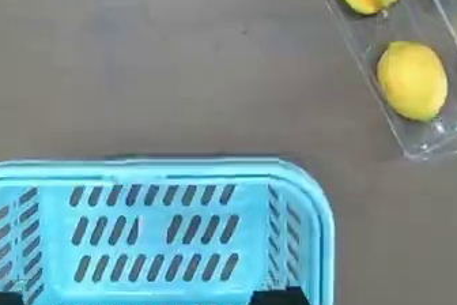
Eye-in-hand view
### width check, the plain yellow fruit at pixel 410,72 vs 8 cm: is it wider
no

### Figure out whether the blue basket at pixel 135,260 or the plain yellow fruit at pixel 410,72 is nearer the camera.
plain yellow fruit

